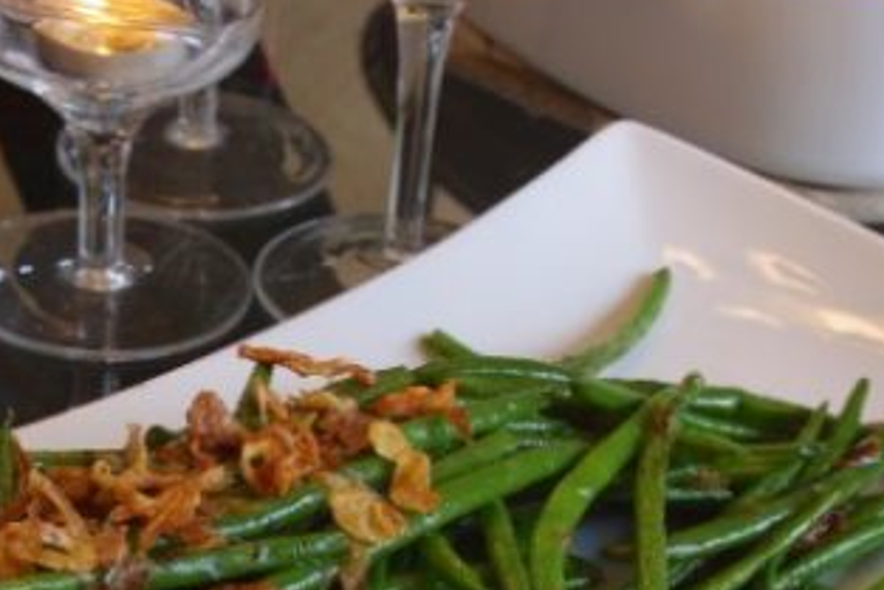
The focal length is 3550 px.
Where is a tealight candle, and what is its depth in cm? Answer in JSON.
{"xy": [111, 32], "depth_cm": 88.6}
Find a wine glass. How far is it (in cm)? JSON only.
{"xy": [221, 159], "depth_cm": 98.6}
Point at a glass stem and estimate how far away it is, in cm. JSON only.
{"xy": [416, 111], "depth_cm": 93.3}
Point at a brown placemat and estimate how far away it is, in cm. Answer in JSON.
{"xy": [843, 201], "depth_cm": 95.9}
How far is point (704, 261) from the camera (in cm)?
88.8
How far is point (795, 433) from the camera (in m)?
0.83
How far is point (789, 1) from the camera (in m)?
0.91
